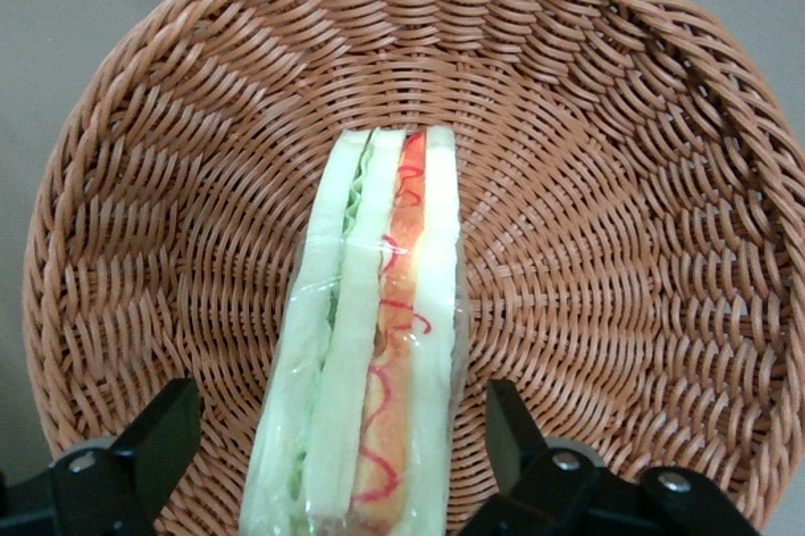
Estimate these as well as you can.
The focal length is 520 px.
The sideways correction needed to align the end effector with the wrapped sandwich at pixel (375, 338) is one centimetre to the right.
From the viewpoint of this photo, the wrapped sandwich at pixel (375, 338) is fifteen centimetres away.
